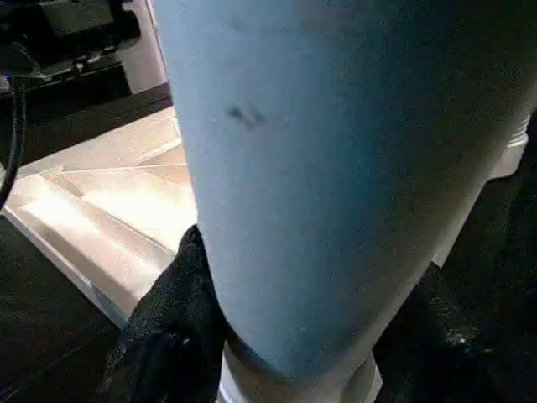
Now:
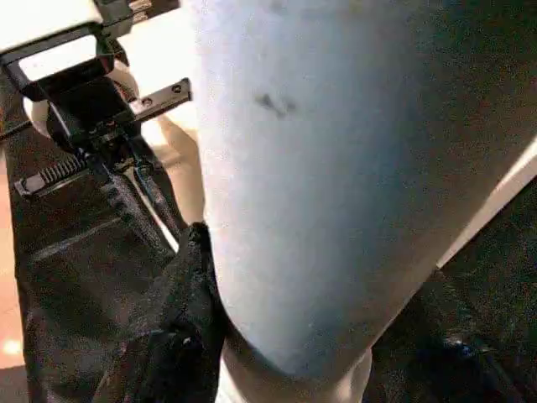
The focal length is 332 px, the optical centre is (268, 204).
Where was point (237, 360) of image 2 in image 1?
on the gripper
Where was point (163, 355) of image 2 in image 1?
on the gripper
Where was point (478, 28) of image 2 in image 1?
on the gripper
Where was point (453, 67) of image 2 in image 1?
on the gripper
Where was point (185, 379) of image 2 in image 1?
on the gripper
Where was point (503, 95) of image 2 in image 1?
on the gripper
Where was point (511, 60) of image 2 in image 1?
on the gripper
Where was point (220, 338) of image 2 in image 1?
on the gripper
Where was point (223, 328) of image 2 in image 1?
on the gripper
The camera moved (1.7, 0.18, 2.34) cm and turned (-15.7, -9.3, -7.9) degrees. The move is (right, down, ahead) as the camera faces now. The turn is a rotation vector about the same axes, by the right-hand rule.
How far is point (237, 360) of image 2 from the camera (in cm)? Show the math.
Match in image 1: it moves with the camera, so can't triangulate
Estimated depth ≈ 8.6 cm
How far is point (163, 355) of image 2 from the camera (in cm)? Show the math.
Match in image 1: it moves with the camera, so can't triangulate
Estimated depth ≈ 6.1 cm
